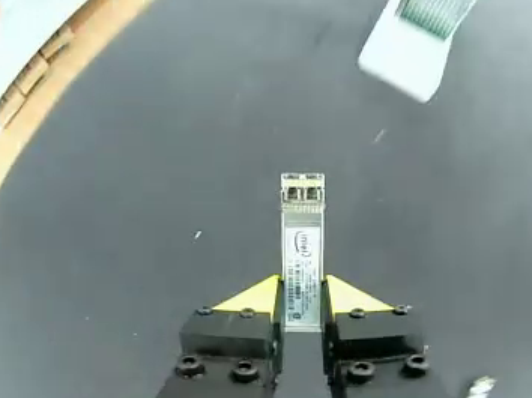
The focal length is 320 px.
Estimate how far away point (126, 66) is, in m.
0.254
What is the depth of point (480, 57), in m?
0.316
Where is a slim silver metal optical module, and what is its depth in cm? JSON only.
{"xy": [302, 189], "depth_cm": 10.9}
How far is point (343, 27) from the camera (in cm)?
30.0
